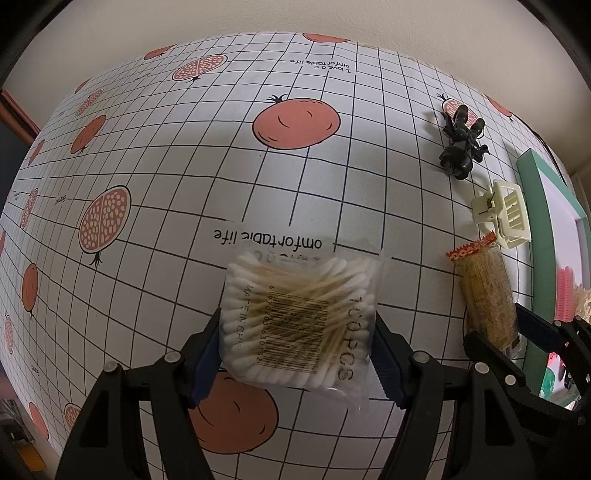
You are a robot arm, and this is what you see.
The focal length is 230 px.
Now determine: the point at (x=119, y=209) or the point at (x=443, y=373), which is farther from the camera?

The point at (x=119, y=209)

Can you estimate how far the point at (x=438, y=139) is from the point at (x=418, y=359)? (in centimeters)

18.8 centimeters

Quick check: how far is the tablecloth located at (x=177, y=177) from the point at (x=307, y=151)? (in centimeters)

9.7 centimeters

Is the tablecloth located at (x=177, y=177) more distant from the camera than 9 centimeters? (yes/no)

Yes

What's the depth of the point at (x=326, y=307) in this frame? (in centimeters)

9.5 centimeters

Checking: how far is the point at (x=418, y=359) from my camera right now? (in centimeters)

7.0 centimeters

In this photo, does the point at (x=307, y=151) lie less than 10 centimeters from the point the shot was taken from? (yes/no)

No

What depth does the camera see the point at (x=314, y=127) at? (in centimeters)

15.6 centimeters

